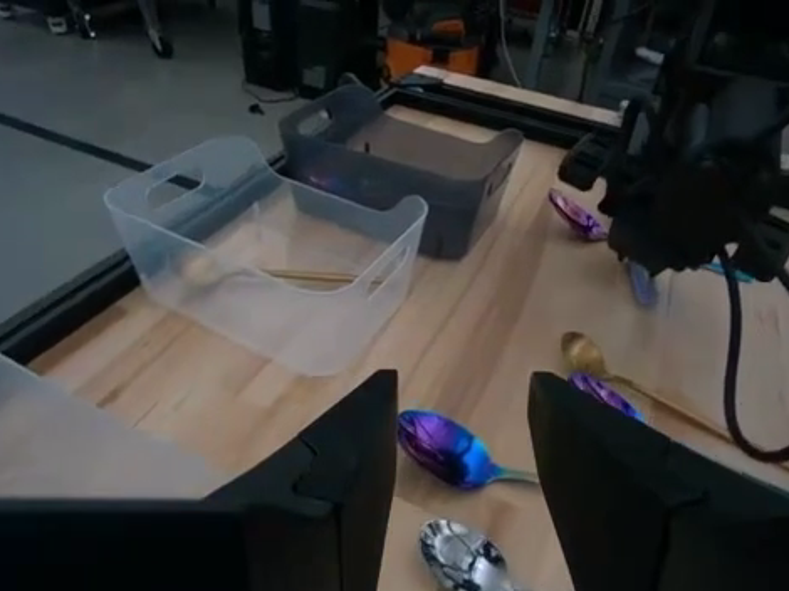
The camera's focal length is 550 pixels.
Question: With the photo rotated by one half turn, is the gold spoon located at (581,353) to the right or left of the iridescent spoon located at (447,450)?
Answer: Left.

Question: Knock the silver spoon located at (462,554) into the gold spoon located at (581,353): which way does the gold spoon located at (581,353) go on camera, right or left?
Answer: Right.

